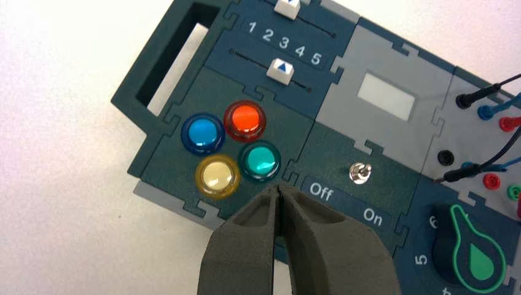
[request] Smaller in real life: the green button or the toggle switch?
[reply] The toggle switch
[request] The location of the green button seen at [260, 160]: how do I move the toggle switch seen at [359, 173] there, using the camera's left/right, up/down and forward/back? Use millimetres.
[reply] 77mm left, then 11mm up, then 12mm back
